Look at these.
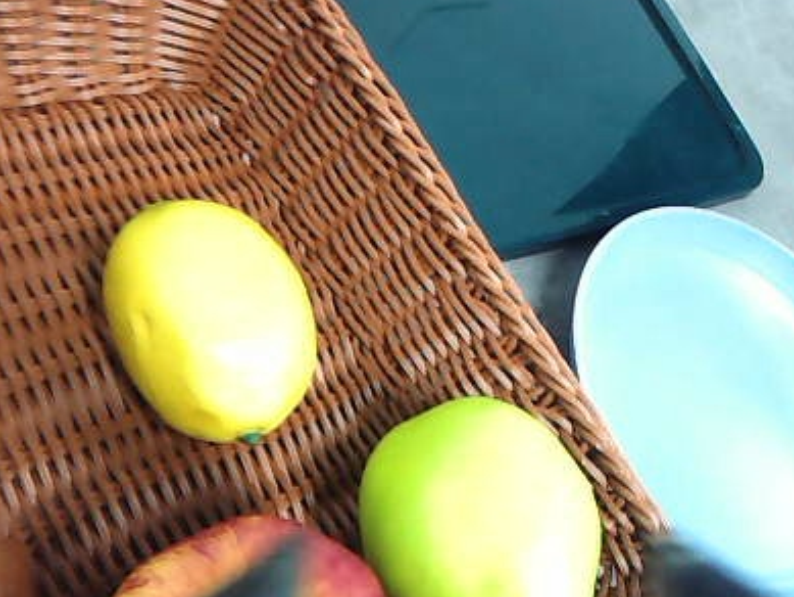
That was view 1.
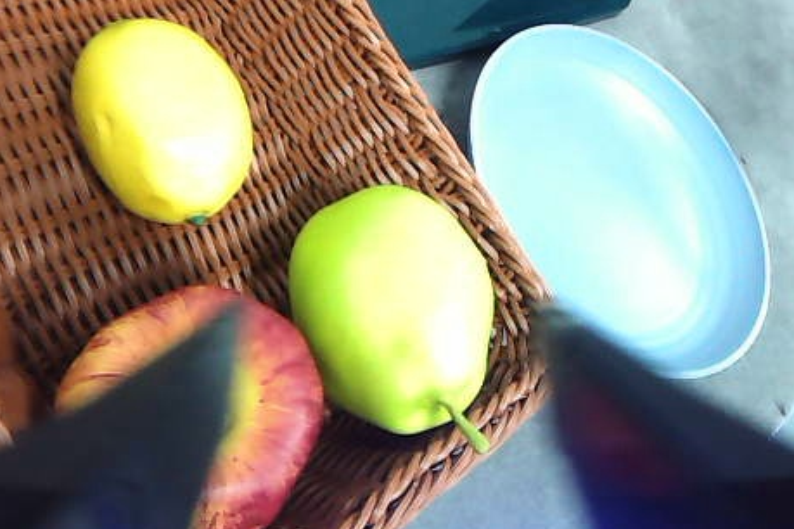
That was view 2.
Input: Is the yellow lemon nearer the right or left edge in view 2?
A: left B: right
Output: A
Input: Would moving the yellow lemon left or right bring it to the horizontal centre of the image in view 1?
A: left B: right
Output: B
